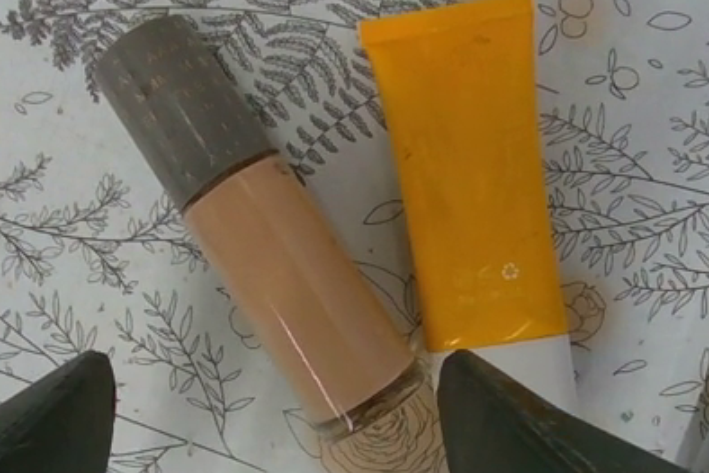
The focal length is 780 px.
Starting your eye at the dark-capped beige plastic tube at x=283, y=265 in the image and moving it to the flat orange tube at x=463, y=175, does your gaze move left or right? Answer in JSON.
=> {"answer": "right"}
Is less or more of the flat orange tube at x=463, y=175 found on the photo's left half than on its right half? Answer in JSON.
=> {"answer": "less"}
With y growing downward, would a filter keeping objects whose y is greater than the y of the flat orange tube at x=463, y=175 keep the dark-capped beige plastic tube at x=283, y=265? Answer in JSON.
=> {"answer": "yes"}
